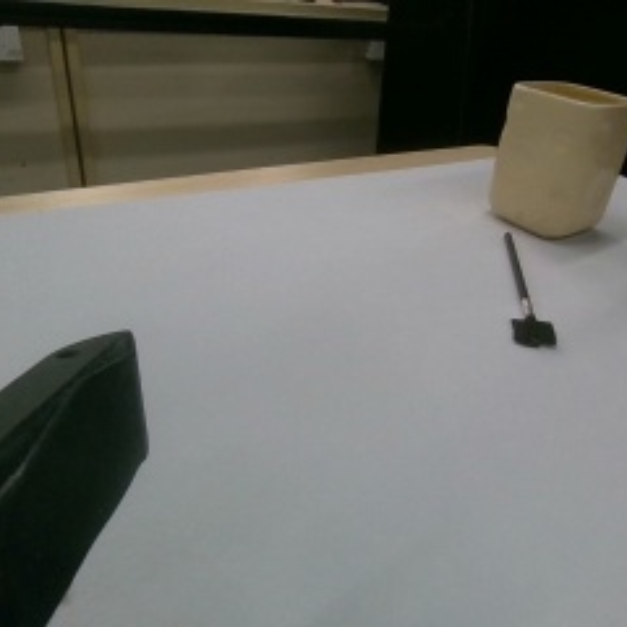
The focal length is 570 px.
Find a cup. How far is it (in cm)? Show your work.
Pixel: (568, 129)
Opposite edges: (501, 145), (618, 175)
Apparent span = sqrt((618 - 501)^2 + (175 - 145)^2) = 121 px
Real span: about 9.6 cm
Depth = focal length * real span / apparent span = 570 * 9.6 / 121 = 45.2 cm
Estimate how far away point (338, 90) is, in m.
1.785
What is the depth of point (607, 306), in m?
0.384
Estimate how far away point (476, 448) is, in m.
0.252
